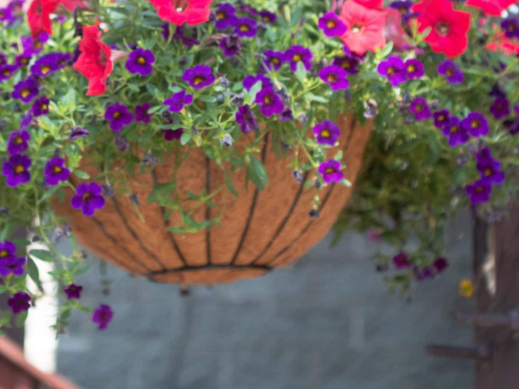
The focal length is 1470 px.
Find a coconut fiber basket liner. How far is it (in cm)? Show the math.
Location: (239, 229)
Edge pixels: (82, 243), (349, 190)
Span in pixels = sqrt((349 - 82)^2 + (243 - 190)^2) = 272 px
Physical span: about 27.4 cm
Depth = focal length * physical span / span in pixels = 1470 * 27.4 / 272 = 148.1 cm
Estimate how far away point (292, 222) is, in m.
1.48
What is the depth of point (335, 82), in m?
1.37
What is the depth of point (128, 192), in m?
1.43
